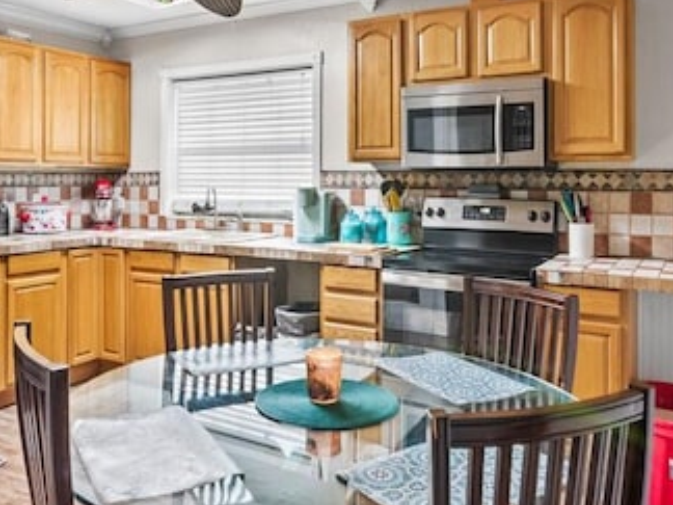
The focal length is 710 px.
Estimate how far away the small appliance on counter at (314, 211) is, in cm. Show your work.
Endpoints: (314, 187), (314, 243)
Actual size ≈ 33.4 cm
Size in the image = 243 - 187 = 56 px
Depth = focal length · actual size / size in the image = 710 · 33.4 / 56 = 423.5 cm
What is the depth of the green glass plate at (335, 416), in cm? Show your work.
Endpoints: (254, 404), (400, 407)
Actual size ≈ 35.9 cm
Size in the image = √((400 - 254)² + (407 - 404)²) = 146 px
Depth = focal length · actual size / size in the image = 710 · 35.9 / 146 = 174.6 cm
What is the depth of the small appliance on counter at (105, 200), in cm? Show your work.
Endpoints: (104, 176), (104, 229)
Actual size ≈ 38.7 cm
Size in the image = 229 - 176 = 53 px
Depth = focal length · actual size / size in the image = 710 · 38.7 / 53 = 518.4 cm
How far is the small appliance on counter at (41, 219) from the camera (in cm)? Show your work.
Endpoints: (15, 218), (68, 218)
Actual size ≈ 35.5 cm
Size in the image = 68 - 15 = 53 px
Depth = focal length · actual size / size in the image = 710 · 35.5 / 53 = 475.6 cm
